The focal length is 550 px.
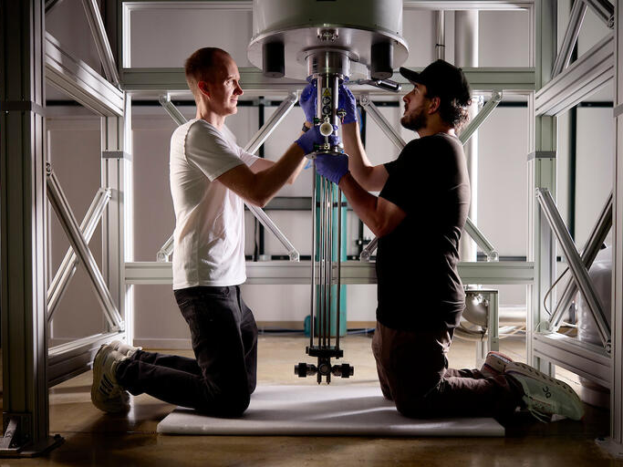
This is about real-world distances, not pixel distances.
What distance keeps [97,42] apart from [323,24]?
5.10ft

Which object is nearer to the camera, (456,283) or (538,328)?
(456,283)

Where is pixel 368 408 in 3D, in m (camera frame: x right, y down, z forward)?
(0.26, 0.81, 2.54)

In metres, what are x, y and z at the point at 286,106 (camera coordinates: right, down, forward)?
(-0.14, -0.74, 3.19)

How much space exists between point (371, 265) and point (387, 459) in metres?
1.26

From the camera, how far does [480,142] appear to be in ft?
18.9

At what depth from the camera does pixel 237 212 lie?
102 inches

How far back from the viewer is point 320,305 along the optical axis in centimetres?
267

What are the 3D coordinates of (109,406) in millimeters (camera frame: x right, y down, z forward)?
(-952, 817, 2610)

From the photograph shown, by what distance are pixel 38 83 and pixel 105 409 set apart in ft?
4.88

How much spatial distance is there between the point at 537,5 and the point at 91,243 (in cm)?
396

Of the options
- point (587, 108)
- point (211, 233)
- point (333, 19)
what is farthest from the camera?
point (587, 108)

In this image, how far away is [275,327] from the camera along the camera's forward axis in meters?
5.71

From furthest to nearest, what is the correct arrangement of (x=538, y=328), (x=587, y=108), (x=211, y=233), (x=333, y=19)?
1. (x=587, y=108)
2. (x=538, y=328)
3. (x=211, y=233)
4. (x=333, y=19)

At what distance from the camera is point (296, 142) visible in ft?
7.59

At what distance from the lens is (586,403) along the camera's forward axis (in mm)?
2820

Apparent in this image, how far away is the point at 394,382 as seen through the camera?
2.38 m

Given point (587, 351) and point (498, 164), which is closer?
point (587, 351)

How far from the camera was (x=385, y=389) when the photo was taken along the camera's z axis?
267cm

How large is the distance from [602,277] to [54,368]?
262cm

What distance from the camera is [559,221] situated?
2.78m

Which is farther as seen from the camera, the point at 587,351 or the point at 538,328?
the point at 538,328

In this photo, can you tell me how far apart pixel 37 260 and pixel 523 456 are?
6.50ft
